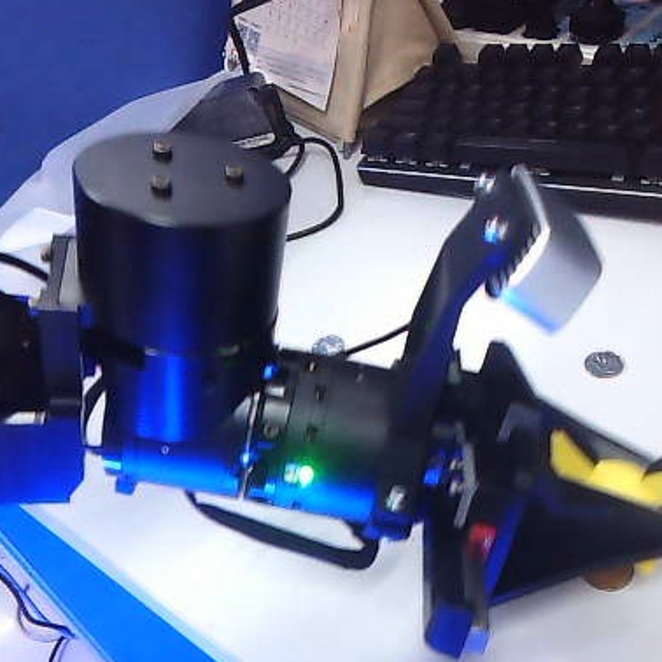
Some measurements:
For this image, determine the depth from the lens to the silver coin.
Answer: 0.39 metres
